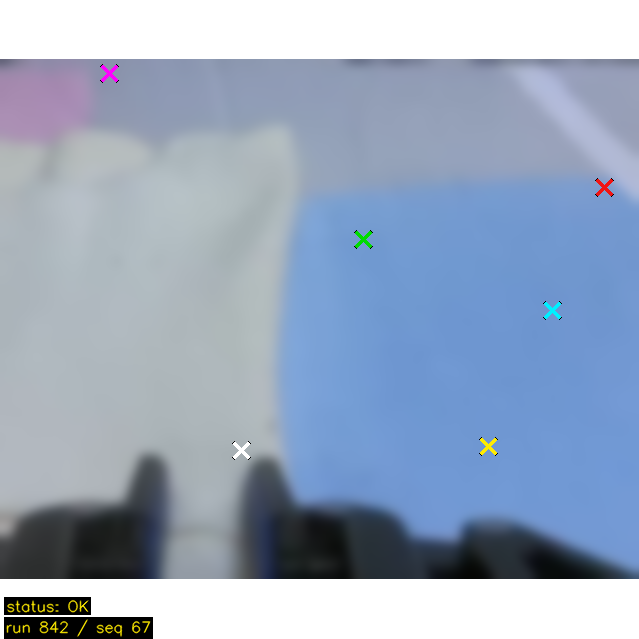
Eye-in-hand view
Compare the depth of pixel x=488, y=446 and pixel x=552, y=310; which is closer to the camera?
Pixel x=488, y=446.
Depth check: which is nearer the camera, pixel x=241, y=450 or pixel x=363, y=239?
Pixel x=241, y=450.
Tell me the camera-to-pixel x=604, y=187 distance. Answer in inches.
10.9 inches.
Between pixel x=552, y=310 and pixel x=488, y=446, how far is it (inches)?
2.4 inches.
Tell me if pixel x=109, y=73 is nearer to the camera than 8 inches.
No.
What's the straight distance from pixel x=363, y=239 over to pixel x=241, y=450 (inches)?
3.7 inches.
